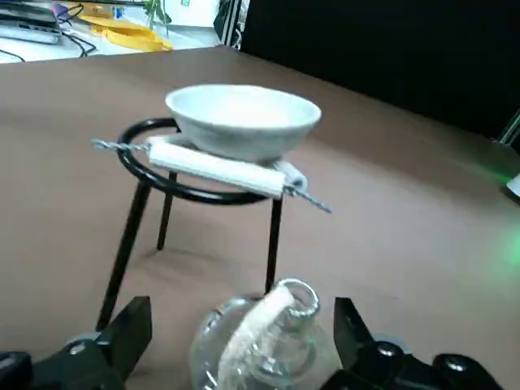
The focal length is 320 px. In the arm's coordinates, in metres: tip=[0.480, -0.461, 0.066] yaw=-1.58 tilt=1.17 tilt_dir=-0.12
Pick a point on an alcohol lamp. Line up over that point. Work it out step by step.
Alcohol lamp: at (265, 350)
Going straight down, the gripper lands at: (244, 301)
Error right in the image ≈ 0.009 m
Error up in the image ≈ -0.028 m
Image right, in the arm's axes = (cos(yaw), sin(yaw)) = (cos(-1.58), sin(-1.58)) = (-0.009, -1.000)
Image up, in the arm's axes = (-sin(yaw), cos(yaw)) = (1.000, -0.009)
Move = error right × image right + error up × image up = 0.009 × (-0.009, -1.000) + (-0.028) × (1.000, -0.009) = (-0.028, -0.009) m
Goal = tip + move = (0.480, -0.461) + (-0.028, -0.009) = (0.452, -0.470) m
Distance to move = √((-0.028)² + (-0.009)²) = 0.029 m
Lined up to begin with (within 0.02 m)? 0.029 ≥ 0.02, so no
